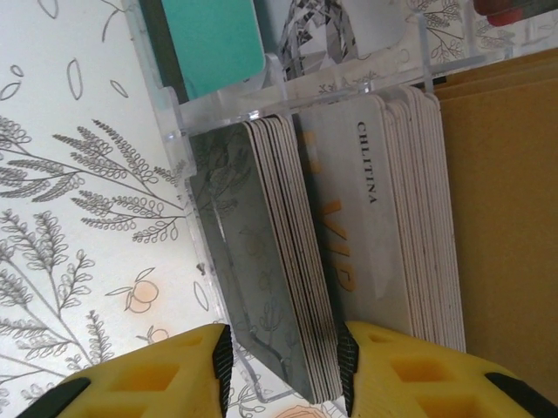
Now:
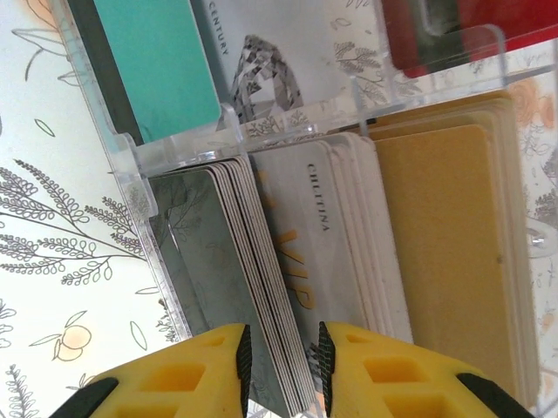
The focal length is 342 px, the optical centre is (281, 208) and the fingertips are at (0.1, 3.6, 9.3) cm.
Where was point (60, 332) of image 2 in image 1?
[131, 285]
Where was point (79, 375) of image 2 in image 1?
[148, 327]
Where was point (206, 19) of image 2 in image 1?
out of view
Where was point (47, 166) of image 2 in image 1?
[121, 127]
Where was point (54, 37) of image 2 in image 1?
out of view
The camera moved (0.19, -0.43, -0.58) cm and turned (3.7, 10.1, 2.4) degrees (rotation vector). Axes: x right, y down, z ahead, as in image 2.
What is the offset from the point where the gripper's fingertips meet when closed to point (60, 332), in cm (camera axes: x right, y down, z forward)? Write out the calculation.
Same point in image 1: (131, 285)
Lens distortion: small
Without the rotation = (131, 285) rotated by (-3.7, -10.1, -2.4) degrees = (53, 326)
Shift in x = 53 − 60 = -7 px, too small to triangulate
Estimated depth ≈ 12.2 cm
Right of the camera = (x − centre x) × depth / focal length = (60 − 281) × 12.2 / 342 = -7.9 cm
Down from the camera = (y − centre y) × depth / focal length = (332 − 208) × 12.2 / 342 = 4.4 cm
Offset = (right, down, depth) − fingertips = (-7.9, 4.4, 12.2) − (0.1, 3.6, 9.3) = (-8.0, 0.8, 2.9) cm
Between the fingers? no
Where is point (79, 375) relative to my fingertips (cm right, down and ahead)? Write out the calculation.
Same point in image 1: (148, 327)
Lens distortion: small
Without the rotation = (148, 327) rotated by (-3.7, -10.1, -2.4) degrees = (74, 372)
Shift in x = 74 − 79 = -5 px, too small to triangulate
Estimated depth ≈ 12.7 cm
Right of the camera = (x − centre x) × depth / focal length = (79 − 281) × 12.7 / 342 = -7.5 cm
Down from the camera = (y − centre y) × depth / focal length = (375 − 208) × 12.7 / 342 = 6.2 cm
Offset = (right, down, depth) − fingertips = (-7.5, 6.2, 12.7) − (0.1, 3.6, 9.3) = (-7.6, 2.6, 3.4) cm
Between the fingers? no
